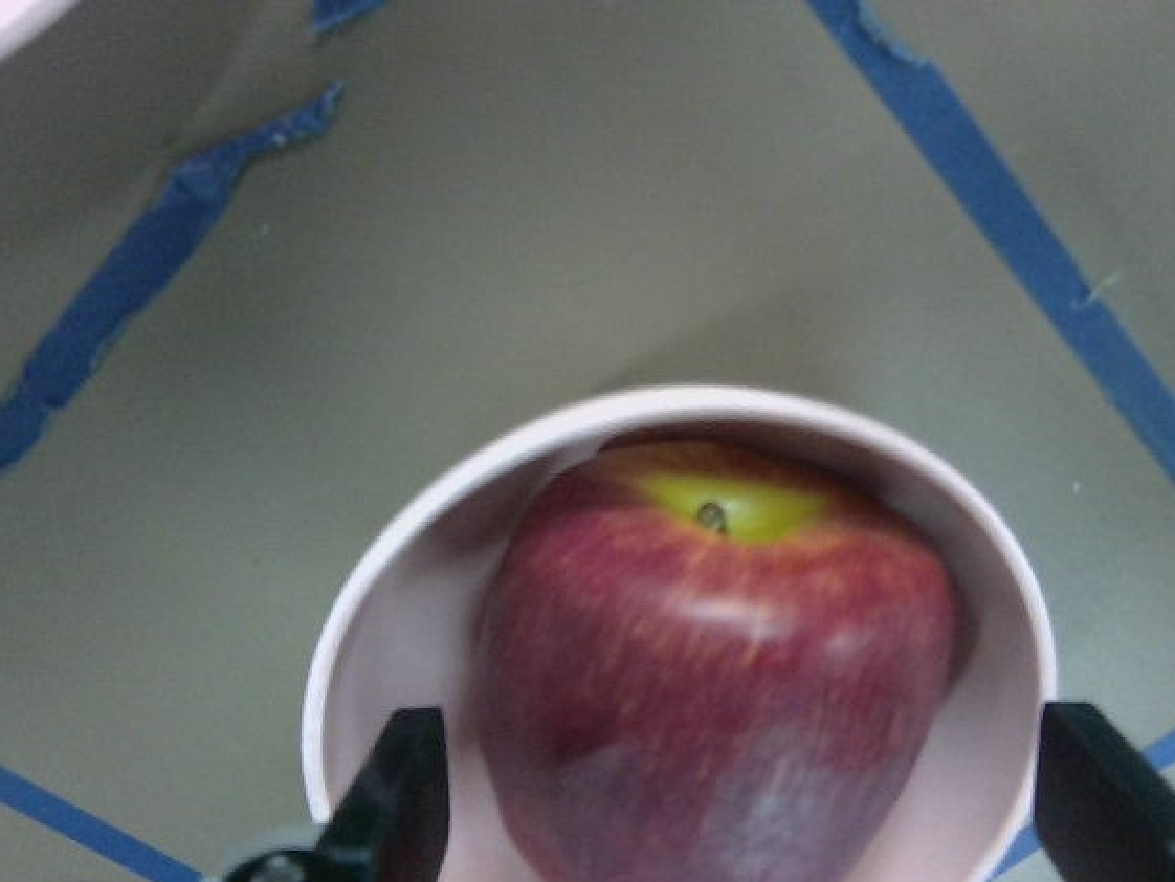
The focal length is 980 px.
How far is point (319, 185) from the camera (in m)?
0.165
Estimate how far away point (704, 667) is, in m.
0.144
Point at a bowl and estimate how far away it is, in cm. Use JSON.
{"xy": [394, 644], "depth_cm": 17.4}
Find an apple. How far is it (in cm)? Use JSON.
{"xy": [717, 633], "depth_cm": 14.4}
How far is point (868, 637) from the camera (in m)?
0.148
